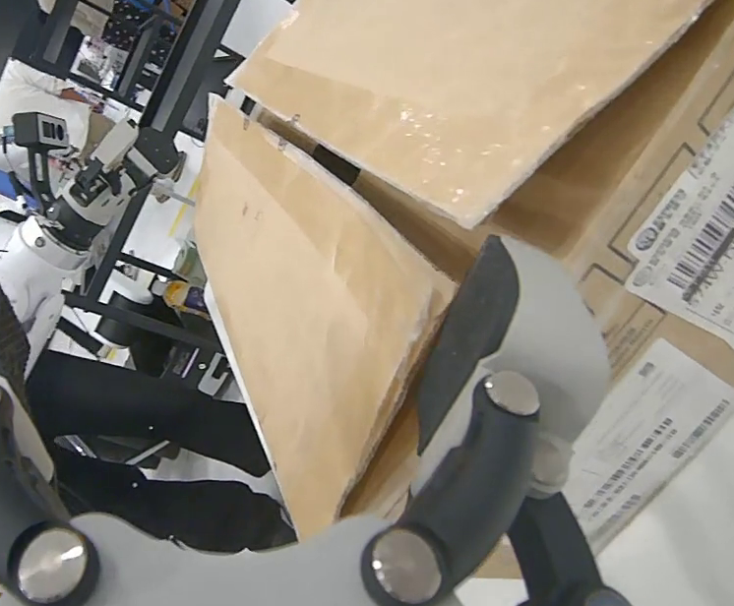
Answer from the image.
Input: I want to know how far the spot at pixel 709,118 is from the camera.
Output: approx. 5.5 inches
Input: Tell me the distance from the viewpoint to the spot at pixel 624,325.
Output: approx. 6.9 inches
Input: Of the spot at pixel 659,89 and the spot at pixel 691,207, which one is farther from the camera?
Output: the spot at pixel 691,207
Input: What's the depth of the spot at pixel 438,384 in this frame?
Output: approx. 3.9 inches
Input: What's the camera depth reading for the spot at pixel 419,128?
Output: approx. 6.5 inches
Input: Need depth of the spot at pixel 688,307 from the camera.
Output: approx. 7.3 inches
